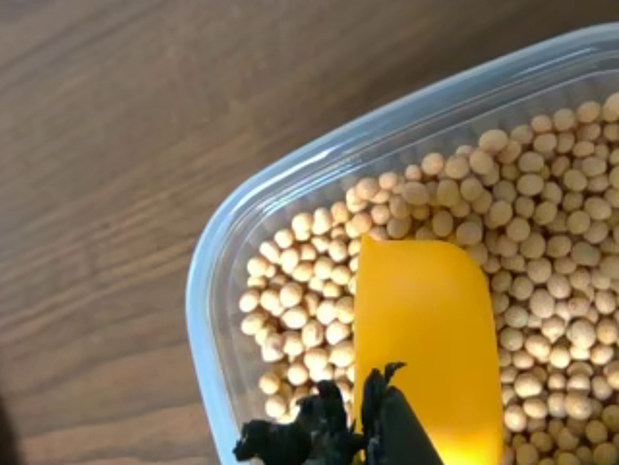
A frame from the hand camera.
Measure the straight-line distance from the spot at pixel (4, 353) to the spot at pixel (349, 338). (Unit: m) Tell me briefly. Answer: Estimated: 0.19 meters.
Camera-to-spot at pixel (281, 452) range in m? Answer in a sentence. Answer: It's about 0.08 meters away.
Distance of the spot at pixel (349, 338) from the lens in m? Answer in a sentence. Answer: The spot at pixel (349, 338) sits about 0.19 meters away.
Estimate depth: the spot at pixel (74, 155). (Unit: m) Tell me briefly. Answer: About 0.30 meters from the camera.
